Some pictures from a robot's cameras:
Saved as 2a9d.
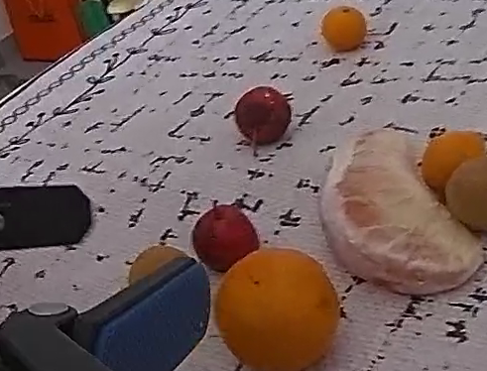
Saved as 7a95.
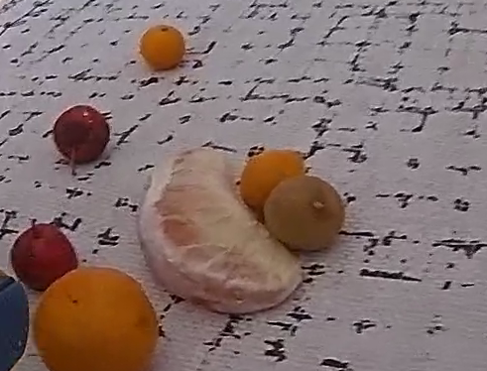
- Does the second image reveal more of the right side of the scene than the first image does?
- yes
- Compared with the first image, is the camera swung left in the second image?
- no
